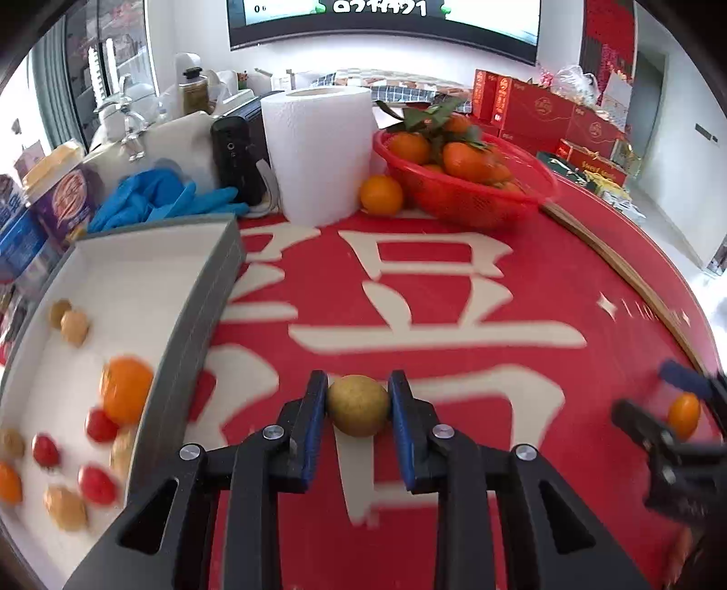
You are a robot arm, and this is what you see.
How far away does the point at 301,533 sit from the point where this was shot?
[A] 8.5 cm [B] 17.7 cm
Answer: A
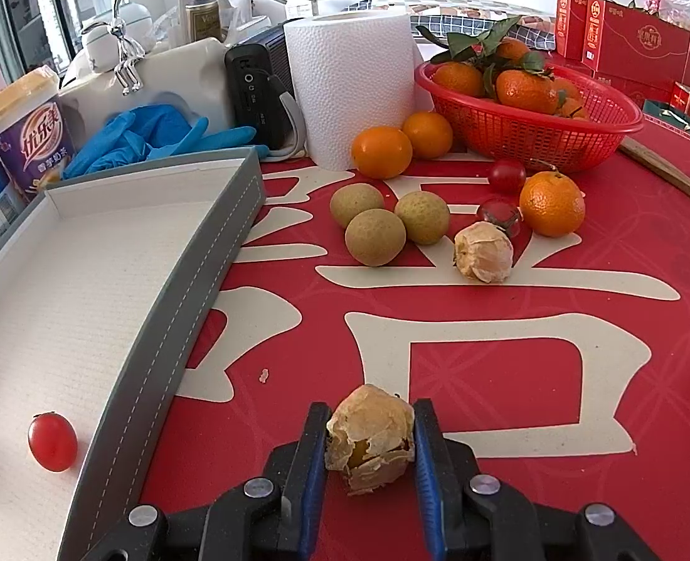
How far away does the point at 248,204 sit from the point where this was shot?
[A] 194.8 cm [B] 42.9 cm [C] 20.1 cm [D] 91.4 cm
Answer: C
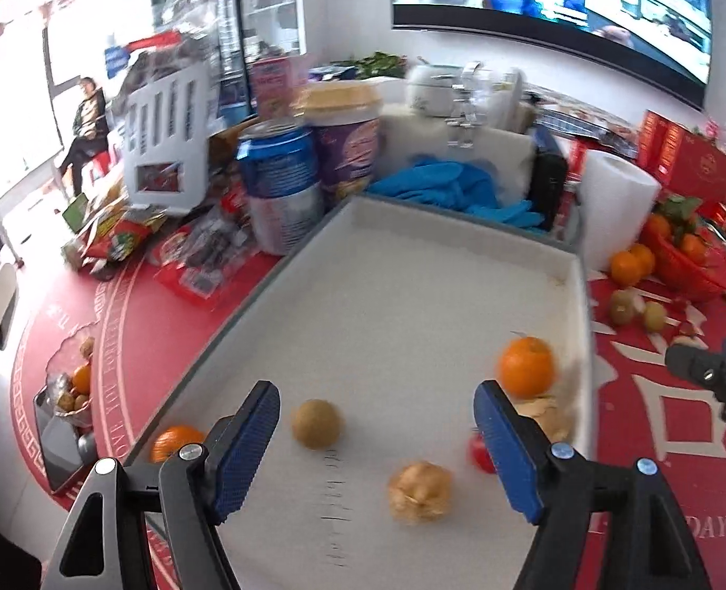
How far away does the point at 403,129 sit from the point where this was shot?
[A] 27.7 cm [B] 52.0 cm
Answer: A
